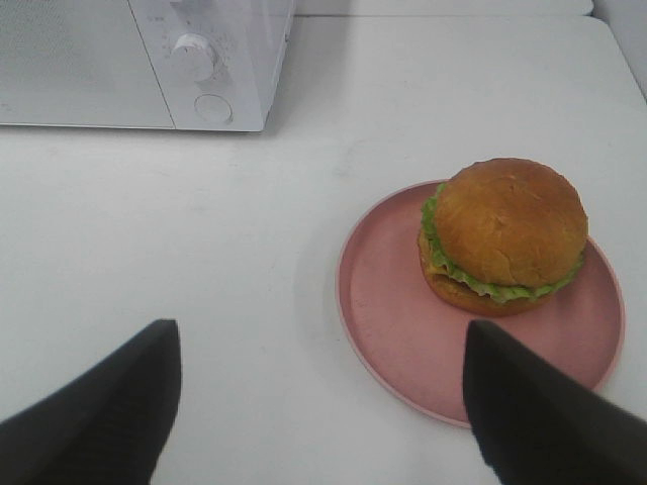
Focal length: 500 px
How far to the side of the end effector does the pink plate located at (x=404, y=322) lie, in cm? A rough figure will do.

Approximately 7 centimetres to the right.

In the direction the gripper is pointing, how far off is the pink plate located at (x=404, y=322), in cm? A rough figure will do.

Still 24 centimetres.

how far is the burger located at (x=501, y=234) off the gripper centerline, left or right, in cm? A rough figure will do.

12 centimetres to the right.

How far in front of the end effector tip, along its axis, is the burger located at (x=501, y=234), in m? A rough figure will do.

Roughly 0.20 metres.

